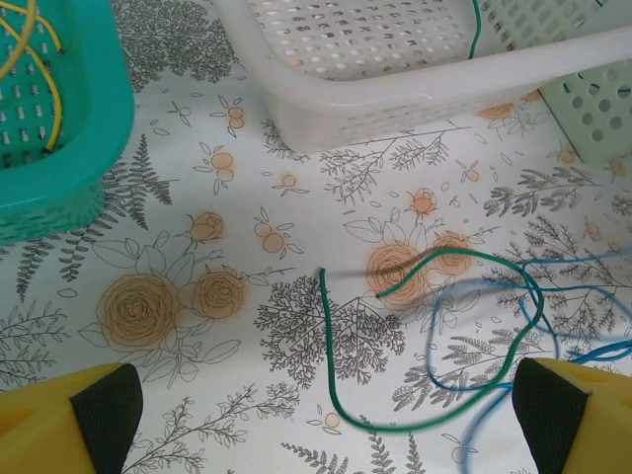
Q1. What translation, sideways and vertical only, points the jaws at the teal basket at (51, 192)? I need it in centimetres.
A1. 7.8 centimetres to the left, 3.6 centimetres up

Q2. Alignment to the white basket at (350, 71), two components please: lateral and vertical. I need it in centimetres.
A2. 1.9 centimetres to the right, 5.9 centimetres up

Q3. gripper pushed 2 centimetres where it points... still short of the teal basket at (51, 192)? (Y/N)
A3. Y

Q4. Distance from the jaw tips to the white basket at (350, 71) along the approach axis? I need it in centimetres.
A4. 23.2 centimetres

